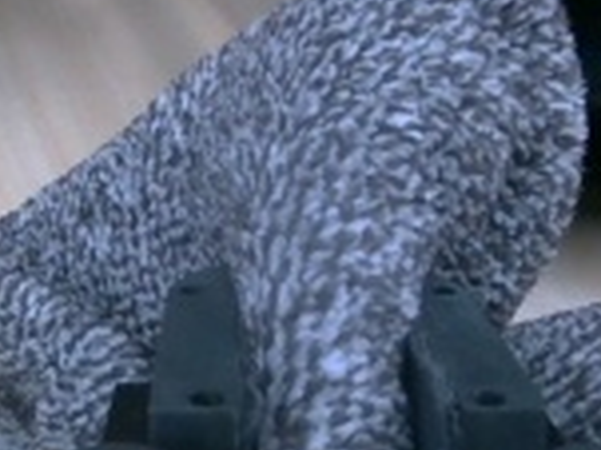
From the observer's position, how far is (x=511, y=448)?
0.071 m

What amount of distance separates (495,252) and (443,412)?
0.033m

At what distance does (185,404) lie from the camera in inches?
2.79

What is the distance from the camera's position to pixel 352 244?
8.6cm

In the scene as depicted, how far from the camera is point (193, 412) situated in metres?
0.070

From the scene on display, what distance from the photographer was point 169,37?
0.195 meters

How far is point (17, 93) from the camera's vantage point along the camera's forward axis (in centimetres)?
19.1

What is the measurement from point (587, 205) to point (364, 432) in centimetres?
9.7

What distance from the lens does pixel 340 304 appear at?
83 millimetres

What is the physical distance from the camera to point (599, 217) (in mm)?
159

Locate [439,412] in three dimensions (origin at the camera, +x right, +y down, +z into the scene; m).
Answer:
(0.012, 0.016, 0.073)

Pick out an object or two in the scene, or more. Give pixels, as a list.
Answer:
- grey towel cloth (348, 189)

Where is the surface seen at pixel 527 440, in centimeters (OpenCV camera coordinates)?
(1.8, 1.8, 7.1)
